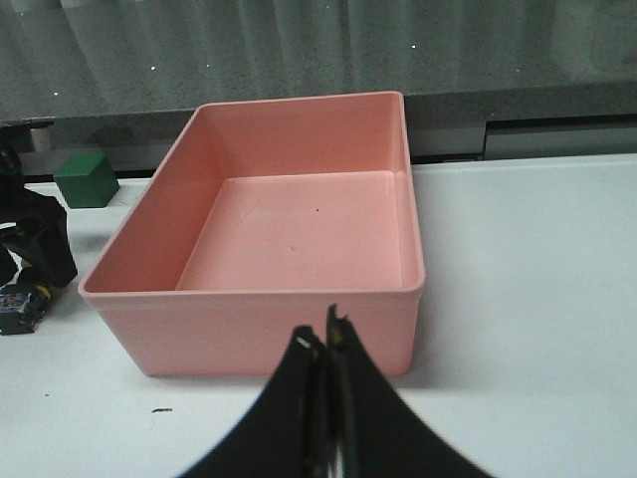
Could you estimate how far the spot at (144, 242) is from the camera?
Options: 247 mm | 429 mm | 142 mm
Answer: 429 mm
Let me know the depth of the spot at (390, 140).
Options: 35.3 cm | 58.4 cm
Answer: 58.4 cm
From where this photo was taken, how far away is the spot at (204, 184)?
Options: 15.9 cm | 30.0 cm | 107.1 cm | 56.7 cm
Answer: 56.7 cm
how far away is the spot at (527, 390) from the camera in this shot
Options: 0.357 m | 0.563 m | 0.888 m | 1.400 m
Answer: 0.357 m
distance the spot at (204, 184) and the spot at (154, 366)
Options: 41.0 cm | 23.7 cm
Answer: 23.7 cm
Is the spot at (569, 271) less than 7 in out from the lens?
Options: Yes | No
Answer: No
